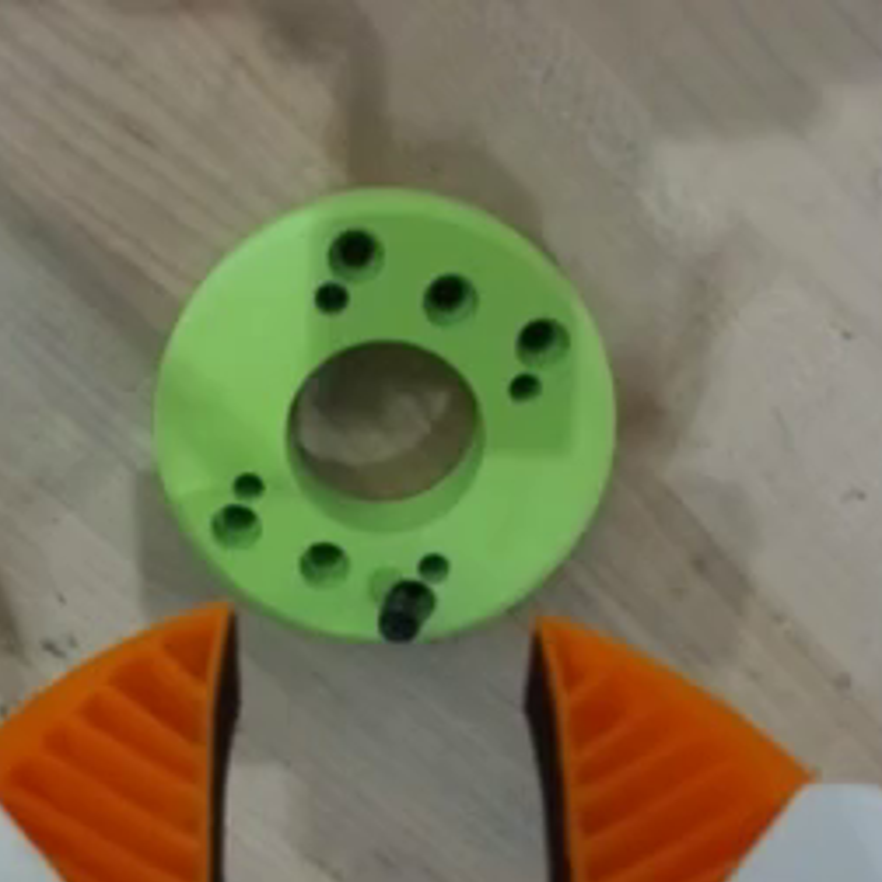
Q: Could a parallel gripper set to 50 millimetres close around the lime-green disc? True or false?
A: False
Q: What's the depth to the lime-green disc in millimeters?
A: Around 230 millimetres.
